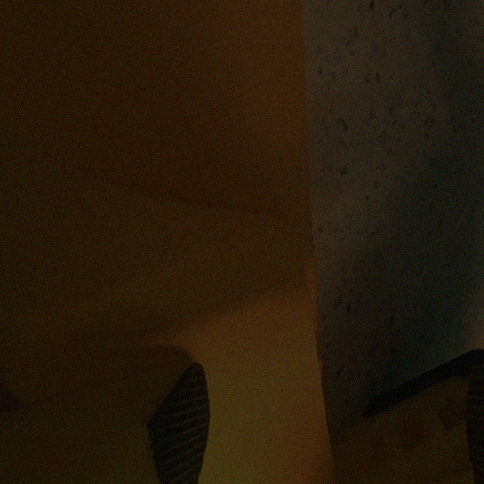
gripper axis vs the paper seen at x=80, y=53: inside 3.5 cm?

No

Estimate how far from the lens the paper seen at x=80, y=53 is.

7.1 cm

